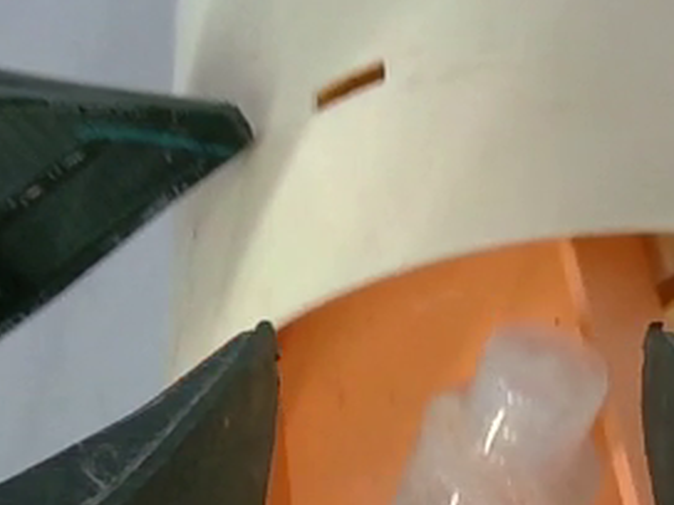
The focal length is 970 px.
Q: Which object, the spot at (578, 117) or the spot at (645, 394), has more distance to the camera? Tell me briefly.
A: Looks like the spot at (578, 117).
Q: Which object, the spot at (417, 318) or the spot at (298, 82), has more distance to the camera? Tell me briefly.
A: Looks like the spot at (417, 318).
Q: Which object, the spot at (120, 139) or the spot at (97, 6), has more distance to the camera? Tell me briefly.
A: Looks like the spot at (97, 6).
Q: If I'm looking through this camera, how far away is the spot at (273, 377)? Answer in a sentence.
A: I'd say 14.4 centimeters.
